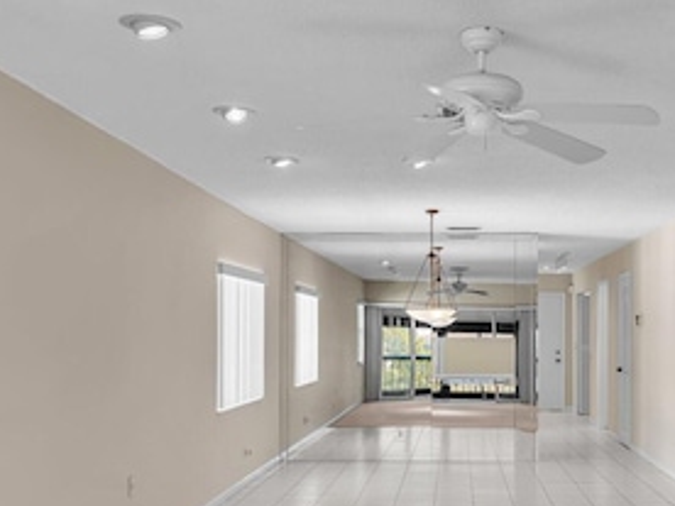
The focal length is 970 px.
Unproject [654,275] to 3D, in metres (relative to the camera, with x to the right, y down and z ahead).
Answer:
(3.10, 0.21, 9.24)

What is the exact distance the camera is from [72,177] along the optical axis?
4796mm

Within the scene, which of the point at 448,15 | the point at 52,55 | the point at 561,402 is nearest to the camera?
the point at 448,15

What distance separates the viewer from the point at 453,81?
320cm

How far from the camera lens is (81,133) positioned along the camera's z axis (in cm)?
493

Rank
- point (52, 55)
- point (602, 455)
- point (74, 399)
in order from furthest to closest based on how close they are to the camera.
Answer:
1. point (602, 455)
2. point (74, 399)
3. point (52, 55)

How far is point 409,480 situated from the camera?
8406 mm

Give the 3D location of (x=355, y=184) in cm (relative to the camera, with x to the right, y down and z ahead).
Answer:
(14, -46, 675)

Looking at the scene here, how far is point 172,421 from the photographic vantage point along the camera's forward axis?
624 cm

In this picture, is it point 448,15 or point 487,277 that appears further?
point 487,277

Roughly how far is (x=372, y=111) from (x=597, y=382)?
29.0 feet

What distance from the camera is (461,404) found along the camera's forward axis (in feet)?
32.7

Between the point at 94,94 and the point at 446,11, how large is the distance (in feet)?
6.22

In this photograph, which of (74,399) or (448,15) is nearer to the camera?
(448,15)

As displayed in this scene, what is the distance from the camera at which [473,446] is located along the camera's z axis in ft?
32.8

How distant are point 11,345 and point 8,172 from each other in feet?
2.31

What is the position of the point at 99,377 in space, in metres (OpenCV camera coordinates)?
(-1.20, 0.64, 5.00)

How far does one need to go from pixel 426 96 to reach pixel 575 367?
1025 cm

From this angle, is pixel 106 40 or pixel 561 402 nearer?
pixel 106 40

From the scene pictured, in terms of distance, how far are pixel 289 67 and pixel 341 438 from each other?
7898 millimetres

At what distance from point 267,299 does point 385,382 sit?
4.45 m

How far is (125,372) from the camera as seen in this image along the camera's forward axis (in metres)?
5.41

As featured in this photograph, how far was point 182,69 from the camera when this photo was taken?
4.01m
